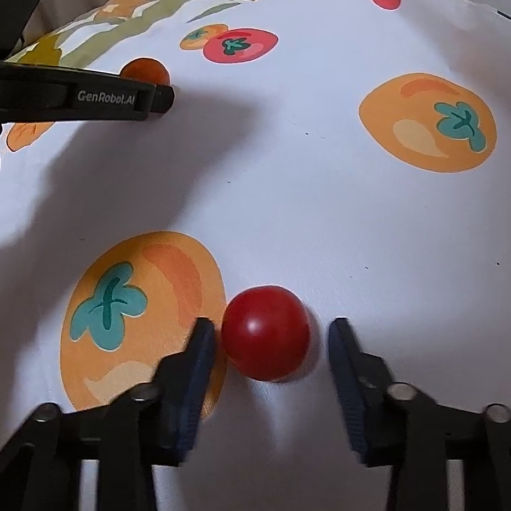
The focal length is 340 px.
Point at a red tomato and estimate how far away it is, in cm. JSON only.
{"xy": [265, 326], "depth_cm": 11.2}
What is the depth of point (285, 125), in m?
0.189
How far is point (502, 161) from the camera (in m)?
0.155
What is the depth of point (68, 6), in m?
0.851
